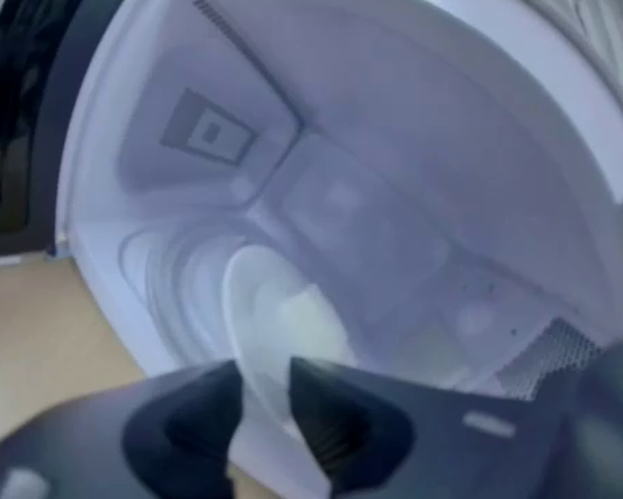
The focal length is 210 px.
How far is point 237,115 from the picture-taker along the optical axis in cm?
19.0

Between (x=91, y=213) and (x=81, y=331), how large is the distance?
8.5 cm

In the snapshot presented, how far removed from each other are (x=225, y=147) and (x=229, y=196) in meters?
0.074

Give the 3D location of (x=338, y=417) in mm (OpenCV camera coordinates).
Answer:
(13, 62, 66)

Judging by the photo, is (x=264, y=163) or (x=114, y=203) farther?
(x=264, y=163)

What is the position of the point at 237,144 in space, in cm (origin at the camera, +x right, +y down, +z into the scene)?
(-8.8, -13.4, 23.3)

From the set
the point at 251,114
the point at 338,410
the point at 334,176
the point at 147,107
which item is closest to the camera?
the point at 338,410

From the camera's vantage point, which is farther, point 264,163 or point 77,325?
point 264,163

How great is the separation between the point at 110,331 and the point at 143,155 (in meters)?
0.134

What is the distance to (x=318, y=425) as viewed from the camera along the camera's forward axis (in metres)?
0.076

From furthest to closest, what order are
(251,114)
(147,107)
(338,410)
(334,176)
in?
1. (334,176)
2. (251,114)
3. (147,107)
4. (338,410)

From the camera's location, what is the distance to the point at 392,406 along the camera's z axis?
0.053 m

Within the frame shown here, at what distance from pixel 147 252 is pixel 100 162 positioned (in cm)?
7.1

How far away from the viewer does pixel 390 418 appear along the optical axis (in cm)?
5.1

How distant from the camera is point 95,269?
0.089m

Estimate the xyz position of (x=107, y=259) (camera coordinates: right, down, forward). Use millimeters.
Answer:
(-134, 6, 96)

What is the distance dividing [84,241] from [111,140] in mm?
75

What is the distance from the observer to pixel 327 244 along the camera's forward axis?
300mm

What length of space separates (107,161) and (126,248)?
0.062 m

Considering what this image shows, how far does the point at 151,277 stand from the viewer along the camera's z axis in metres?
0.111

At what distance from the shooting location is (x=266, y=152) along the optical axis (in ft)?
0.907

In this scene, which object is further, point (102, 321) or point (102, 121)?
point (102, 321)

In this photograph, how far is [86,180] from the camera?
81 millimetres
